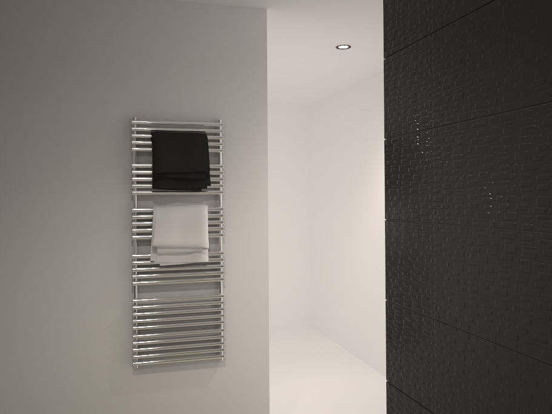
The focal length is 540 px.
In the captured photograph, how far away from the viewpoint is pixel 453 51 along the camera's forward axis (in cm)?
147

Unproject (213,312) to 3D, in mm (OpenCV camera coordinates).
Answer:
(-336, 569, 2903)

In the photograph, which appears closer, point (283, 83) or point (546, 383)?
point (546, 383)

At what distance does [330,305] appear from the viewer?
5649 mm

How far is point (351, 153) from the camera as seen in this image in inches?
199

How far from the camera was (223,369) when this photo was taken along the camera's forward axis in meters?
2.92

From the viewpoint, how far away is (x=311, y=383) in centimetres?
432

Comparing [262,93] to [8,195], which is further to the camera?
[262,93]

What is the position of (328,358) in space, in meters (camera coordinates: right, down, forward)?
(0.48, 1.39, 4.99)

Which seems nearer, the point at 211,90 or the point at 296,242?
the point at 211,90

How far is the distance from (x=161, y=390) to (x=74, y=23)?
6.34 ft

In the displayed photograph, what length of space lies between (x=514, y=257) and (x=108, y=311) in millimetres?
2095

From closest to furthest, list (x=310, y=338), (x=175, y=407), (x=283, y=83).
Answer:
(x=175, y=407) < (x=283, y=83) < (x=310, y=338)

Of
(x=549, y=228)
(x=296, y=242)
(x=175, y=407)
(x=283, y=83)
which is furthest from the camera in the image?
(x=296, y=242)

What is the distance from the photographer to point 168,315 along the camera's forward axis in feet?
9.31

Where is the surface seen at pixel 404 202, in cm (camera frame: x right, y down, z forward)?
(42, -1, 175)

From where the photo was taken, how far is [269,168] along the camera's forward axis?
19.9 ft

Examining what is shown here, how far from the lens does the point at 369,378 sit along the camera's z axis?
444 centimetres

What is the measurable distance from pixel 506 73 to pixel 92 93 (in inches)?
82.0

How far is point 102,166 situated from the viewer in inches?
108

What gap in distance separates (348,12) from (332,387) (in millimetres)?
2788

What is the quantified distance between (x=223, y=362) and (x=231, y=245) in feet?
2.07

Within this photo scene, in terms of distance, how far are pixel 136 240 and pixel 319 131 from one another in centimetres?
349
